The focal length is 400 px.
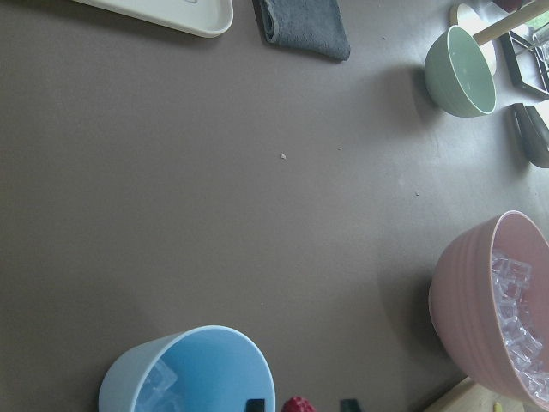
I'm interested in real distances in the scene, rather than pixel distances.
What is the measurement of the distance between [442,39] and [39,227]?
536 mm

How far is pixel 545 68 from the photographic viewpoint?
97.0 centimetres

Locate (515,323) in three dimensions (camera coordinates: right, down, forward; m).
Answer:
(0.250, 0.120, 0.414)

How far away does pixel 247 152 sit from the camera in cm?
34.5

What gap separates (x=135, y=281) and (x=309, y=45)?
11.66 inches

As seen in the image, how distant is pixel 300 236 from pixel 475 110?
347 millimetres

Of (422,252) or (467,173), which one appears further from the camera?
(467,173)

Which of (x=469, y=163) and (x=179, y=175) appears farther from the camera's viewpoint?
(x=469, y=163)

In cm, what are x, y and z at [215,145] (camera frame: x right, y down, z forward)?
(-4.8, -5.1, 32.5)

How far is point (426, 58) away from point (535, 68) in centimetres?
54.1

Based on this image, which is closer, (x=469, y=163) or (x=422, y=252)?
(x=422, y=252)

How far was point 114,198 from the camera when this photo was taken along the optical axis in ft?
0.867

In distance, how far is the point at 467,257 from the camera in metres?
0.392

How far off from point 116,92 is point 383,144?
1.028 ft

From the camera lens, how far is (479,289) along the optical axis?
365 mm

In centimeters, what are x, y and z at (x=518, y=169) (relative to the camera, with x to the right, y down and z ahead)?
(45.6, -7.3, 74.5)

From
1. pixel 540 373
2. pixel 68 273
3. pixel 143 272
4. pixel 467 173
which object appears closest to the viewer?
pixel 68 273

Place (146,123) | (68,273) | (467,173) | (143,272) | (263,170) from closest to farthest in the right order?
(68,273)
(143,272)
(146,123)
(263,170)
(467,173)

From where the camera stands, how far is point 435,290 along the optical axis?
16.64 inches

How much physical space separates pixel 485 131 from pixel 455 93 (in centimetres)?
20.1

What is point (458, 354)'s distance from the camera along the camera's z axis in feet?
1.290

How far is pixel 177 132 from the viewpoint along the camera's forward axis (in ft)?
1.002

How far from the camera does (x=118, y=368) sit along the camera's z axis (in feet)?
0.702
